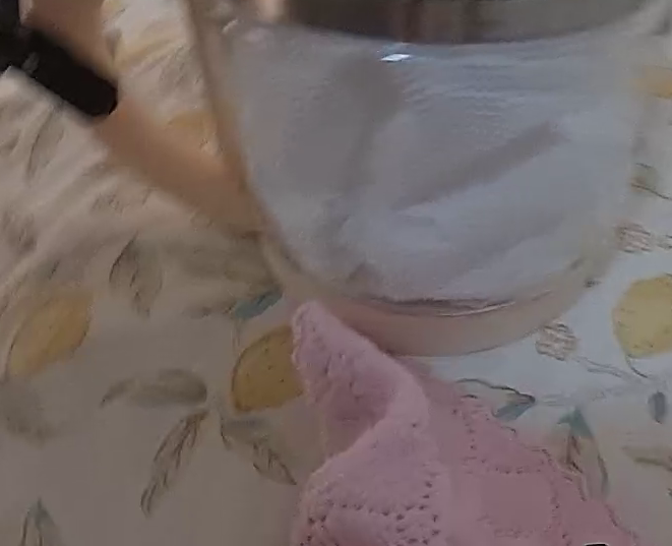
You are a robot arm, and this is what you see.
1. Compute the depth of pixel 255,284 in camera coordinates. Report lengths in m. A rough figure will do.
Roughly 0.30 metres.
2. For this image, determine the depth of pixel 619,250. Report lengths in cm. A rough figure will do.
I'd estimate 30 centimetres.
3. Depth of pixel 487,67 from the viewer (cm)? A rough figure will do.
About 18 centimetres from the camera.
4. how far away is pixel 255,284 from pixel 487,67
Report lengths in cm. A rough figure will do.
roughly 15 centimetres
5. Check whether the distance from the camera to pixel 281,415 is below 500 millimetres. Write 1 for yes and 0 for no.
1
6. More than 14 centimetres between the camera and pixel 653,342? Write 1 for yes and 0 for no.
1
